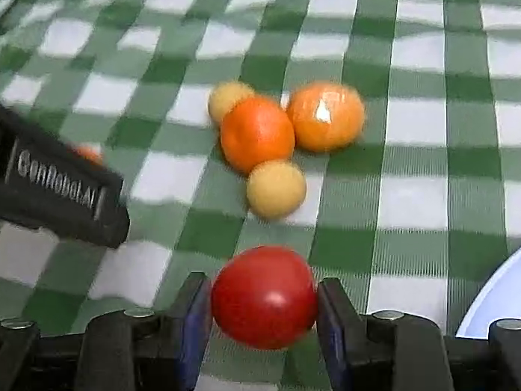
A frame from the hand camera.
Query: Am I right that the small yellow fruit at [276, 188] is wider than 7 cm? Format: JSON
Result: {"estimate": false}
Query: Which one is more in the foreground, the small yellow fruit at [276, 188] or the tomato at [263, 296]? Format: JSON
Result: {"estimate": "tomato"}
